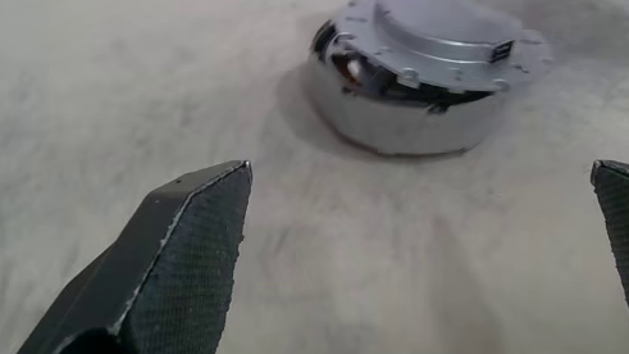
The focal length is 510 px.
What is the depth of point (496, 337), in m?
0.148
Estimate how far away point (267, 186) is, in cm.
19.0
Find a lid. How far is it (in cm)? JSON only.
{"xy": [441, 42], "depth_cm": 18.5}
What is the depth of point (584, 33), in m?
0.291
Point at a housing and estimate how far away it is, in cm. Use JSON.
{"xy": [404, 113], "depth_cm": 18.4}
